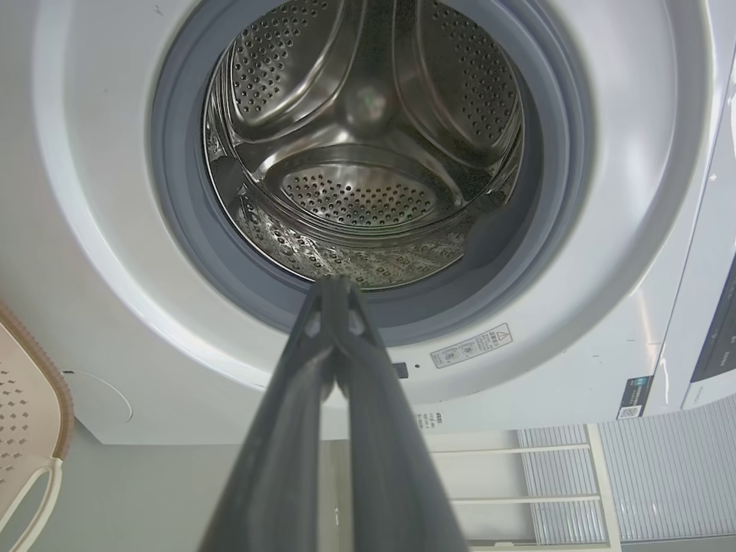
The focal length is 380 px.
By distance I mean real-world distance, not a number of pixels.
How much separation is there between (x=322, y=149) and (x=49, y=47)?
1.481ft

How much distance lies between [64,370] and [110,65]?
368 millimetres

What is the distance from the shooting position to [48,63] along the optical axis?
25.0cm

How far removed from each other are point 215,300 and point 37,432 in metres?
0.228

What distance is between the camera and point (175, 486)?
2.304ft

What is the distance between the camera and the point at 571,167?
291 mm

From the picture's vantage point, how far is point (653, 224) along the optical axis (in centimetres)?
30.5

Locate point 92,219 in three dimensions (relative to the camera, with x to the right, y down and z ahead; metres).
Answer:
(-0.253, -0.051, 0.327)

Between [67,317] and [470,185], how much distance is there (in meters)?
0.630

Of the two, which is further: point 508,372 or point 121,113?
point 508,372

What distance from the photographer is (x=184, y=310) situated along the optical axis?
39.0cm

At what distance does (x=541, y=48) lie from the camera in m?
0.250

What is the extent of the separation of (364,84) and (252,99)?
0.634ft

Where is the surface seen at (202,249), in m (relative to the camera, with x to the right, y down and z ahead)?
(-0.155, -0.024, 0.347)

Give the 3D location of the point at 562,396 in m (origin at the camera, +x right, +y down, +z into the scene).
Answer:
(0.199, 0.125, 0.407)

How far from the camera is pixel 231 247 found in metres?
0.387

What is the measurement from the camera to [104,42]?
0.252 meters

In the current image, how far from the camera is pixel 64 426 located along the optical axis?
1.207ft

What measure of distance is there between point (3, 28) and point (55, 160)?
0.097 m

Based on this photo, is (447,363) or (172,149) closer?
(172,149)

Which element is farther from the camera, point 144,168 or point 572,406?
point 572,406
